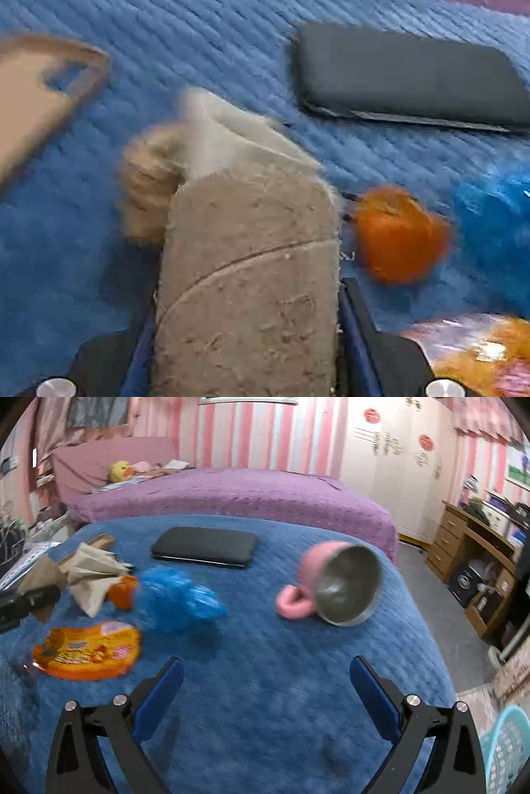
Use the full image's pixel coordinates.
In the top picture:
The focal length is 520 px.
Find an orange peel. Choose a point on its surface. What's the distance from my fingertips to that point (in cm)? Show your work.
Where the fingertips would meet: at (246, 303), depth ≈ 13.1 cm
Orange peel: at (400, 235), depth ≈ 18.7 cm
Forward = object depth − fingertip depth = 18.7 − 13.1 = 5.6 cm
Right of the fingertips ≈ 5.7 cm
Down from the fingertips ≈ -1.0 cm
Total distance = √(forward² + right² + down²) = √(5.6² + 5.7² + (-1.0)²) = 8.1 cm
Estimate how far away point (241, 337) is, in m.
0.10
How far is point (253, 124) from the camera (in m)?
0.18
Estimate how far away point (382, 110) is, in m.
0.27
